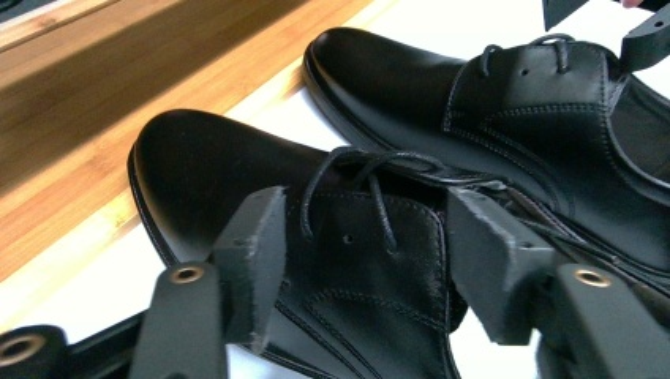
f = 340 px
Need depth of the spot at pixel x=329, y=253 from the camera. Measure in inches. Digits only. 5.1
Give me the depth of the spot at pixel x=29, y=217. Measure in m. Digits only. 0.202
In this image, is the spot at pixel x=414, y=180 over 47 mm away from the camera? yep
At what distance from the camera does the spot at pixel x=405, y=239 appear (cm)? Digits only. 9.6
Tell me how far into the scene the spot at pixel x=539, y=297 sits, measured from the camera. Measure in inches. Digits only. 2.6
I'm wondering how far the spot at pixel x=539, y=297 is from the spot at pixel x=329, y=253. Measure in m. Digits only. 0.075
